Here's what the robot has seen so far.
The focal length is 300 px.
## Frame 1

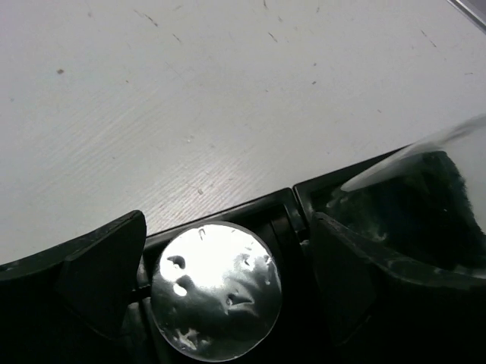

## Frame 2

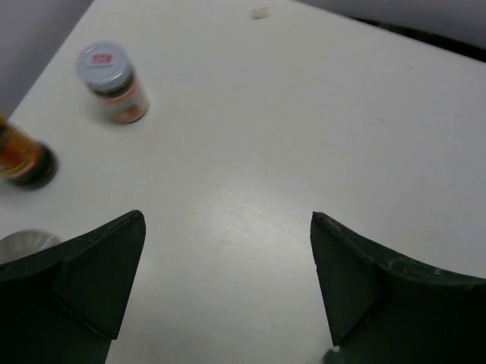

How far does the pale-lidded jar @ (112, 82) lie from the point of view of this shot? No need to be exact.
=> That's 343 mm.
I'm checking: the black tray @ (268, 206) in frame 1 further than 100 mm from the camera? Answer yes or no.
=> yes
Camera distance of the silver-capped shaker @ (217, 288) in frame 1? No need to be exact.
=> Roughly 124 mm from the viewpoint.
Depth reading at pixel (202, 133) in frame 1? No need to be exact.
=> Pixel (202, 133) in frame 1 sits about 300 mm away.
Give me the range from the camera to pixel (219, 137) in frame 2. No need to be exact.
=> Depth: 425 mm.
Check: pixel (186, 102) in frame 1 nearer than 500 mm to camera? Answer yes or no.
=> yes
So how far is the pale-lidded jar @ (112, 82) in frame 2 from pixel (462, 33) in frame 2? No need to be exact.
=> Approximately 557 mm.
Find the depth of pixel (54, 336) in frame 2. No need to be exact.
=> I'd estimate 77 mm.
